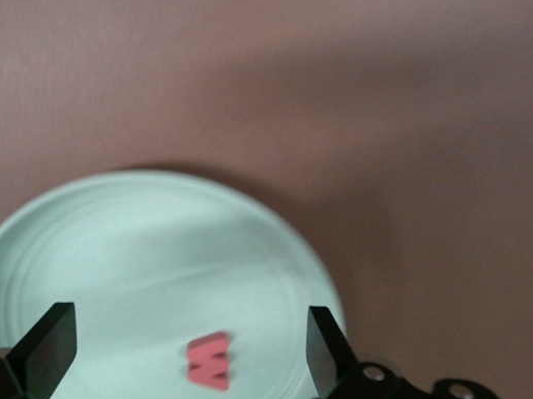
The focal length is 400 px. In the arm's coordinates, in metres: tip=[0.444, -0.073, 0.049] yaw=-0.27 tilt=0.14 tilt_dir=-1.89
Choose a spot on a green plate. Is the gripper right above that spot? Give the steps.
Green plate: at (167, 258)
Spot straight below the gripper: (198, 266)
Gap right in the image ≈ -0.017 m
Gap up in the image ≈ 0.005 m
Image right, in the arm's axes = (cos(yaw), sin(yaw)) = (cos(-0.27), sin(-0.27)) = (0.964, -0.267)
Image up, in the arm's axes = (-sin(yaw), cos(yaw)) = (0.267, 0.964)
Move = gap right × image right + gap up × image up = -0.017 × (0.964, -0.267) + 0.005 × (0.267, 0.964) = (-0.015, 0.009) m
Target = tip + move = (0.444, -0.073) + (-0.015, 0.009) = (0.429, -0.064) m
Distance to move = √((-0.015)² + 0.009²) = 0.017 m
Lined up (within 0.02 m)? 0.017 < 0.02, so yes
